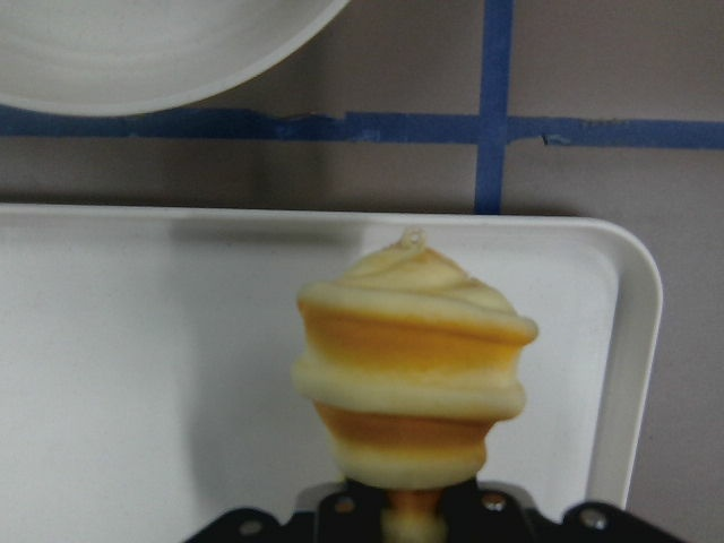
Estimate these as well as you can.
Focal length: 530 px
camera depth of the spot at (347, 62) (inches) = 6.9
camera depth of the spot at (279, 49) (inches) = 5.7
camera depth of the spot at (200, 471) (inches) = 8.1
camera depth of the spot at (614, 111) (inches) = 7.3
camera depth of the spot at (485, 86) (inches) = 7.1
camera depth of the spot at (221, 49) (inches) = 6.3
